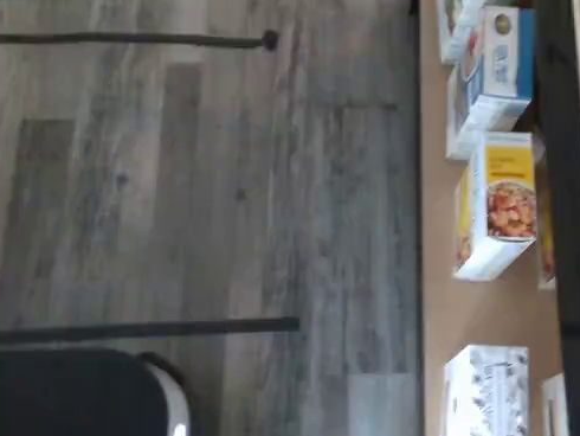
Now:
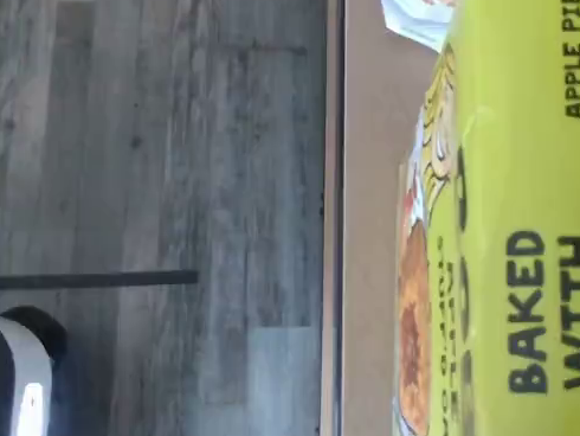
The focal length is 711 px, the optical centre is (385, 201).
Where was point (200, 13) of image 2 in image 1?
[298, 74]
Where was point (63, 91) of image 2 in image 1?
[172, 147]
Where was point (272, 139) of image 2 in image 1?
[367, 191]
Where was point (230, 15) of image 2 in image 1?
[325, 75]
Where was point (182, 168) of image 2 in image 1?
[283, 219]
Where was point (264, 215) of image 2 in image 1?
[361, 264]
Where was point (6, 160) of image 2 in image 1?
[119, 211]
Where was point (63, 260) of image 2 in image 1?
[173, 307]
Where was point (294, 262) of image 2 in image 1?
[390, 310]
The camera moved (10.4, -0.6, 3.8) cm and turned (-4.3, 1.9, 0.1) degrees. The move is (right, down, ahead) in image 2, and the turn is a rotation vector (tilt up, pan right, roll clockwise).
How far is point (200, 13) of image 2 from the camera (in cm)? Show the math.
In image 1: (298, 74)
Lens distortion: small
Without the rotation = (298, 74) rotated by (4.3, -1.9, -0.1) degrees = (272, 18)
Shift in x = 272 - 200 = 72 px
Pixels from centre = 272 - 385 = -113 px
Depth = (focal length * move right - pixels from centre * move ahead) / shift = (711 * 10.4 - (-113) * 3.8) / 72 = (7394.4 - (-429.4)) / 72 = 7823.8 / 72 = 108.7 cm
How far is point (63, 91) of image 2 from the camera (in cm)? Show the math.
In image 1: (172, 147)
Lens distortion: small
Without the rotation = (172, 147) rotated by (4.3, -1.9, -0.1) degrees = (144, 92)
Shift in x = 144 - 63 = 81 px
Pixels from centre = 144 - 385 = -241 px
Depth = (focal length * move right - pixels from centre * move ahead) / shift = (711 * 10.4 - (-241) * 3.8) / 81 = (7394.4 - (-915.8)) / 81 = 8310.2 / 81 = 102.6 cm
